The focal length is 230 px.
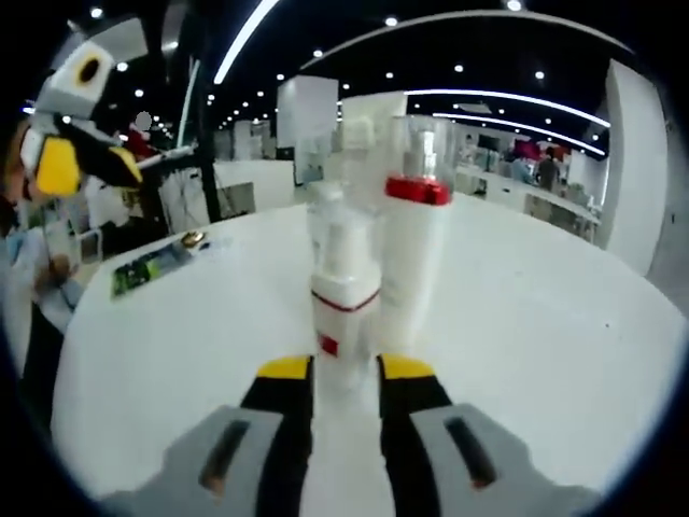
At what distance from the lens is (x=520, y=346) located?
15.6 centimetres

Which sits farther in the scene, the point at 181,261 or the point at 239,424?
the point at 181,261

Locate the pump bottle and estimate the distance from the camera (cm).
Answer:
(415,253), 12.5 cm

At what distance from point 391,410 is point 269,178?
2.05 m

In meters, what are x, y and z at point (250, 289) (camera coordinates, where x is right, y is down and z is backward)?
(-0.109, 0.038, -0.240)

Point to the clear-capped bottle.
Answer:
(345, 307)

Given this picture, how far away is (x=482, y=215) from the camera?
537 mm

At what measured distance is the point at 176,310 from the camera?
0.638 feet

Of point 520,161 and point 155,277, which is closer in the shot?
point 155,277

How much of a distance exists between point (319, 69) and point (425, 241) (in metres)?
5.17

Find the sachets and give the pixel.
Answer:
(151, 271)

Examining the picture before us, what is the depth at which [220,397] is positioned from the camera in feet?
0.39

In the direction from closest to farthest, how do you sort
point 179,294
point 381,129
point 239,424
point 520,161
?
point 239,424, point 381,129, point 179,294, point 520,161

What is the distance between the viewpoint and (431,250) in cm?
12.5

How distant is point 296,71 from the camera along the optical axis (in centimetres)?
345.5

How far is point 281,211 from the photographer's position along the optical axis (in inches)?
19.87

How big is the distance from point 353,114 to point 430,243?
0.11 m

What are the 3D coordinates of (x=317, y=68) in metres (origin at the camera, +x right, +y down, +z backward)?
(-0.590, -3.863, -3.429)

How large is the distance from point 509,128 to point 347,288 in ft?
21.42

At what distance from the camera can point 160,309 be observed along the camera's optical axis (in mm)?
191
